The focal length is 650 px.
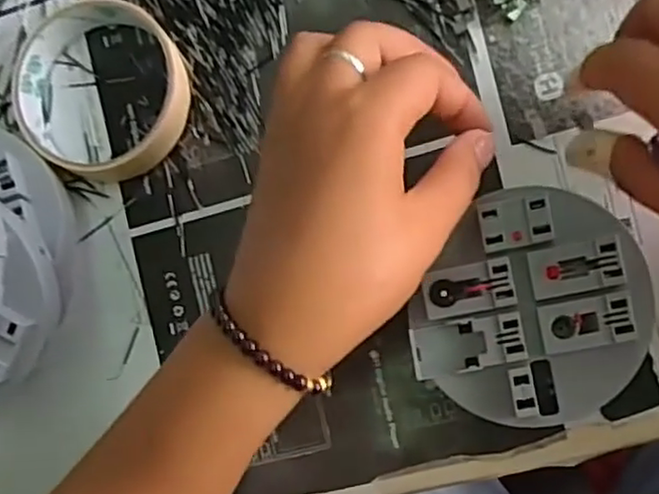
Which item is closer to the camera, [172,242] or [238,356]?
[238,356]

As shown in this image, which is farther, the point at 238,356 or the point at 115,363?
the point at 115,363

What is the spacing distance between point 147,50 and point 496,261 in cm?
20.4

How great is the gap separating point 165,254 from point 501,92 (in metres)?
0.18

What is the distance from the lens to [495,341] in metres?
0.27

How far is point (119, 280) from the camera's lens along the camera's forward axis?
1.079 feet

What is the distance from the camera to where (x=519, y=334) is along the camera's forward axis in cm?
27.1

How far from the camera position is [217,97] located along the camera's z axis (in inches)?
13.17

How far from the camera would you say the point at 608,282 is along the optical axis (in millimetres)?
268

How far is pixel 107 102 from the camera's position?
0.35 meters

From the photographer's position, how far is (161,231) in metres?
0.33

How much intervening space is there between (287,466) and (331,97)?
0.571ft

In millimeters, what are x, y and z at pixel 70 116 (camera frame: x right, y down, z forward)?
(-131, -62, 350)

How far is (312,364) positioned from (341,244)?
4.1cm

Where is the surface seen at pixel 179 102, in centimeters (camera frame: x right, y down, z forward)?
(-7.2, -6.6, 33.2)

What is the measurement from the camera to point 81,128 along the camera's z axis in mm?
348

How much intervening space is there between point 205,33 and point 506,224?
0.571 ft

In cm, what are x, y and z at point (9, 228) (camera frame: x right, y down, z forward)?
(-13.2, -0.5, 28.0)

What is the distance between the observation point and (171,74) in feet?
1.07

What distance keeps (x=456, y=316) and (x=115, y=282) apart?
0.17 m
